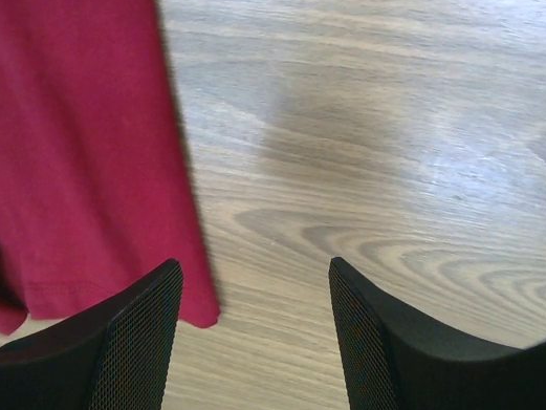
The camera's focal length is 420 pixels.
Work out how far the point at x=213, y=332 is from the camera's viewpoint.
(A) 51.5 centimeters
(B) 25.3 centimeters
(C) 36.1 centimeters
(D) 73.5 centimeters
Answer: B
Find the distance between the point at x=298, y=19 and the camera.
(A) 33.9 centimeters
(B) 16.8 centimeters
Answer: B
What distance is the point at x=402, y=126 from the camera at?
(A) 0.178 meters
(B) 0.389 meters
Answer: A
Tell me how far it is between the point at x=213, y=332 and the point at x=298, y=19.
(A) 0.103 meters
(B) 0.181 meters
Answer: B
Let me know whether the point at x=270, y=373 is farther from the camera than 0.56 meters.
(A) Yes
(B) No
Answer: B
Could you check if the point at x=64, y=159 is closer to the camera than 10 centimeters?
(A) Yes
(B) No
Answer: B
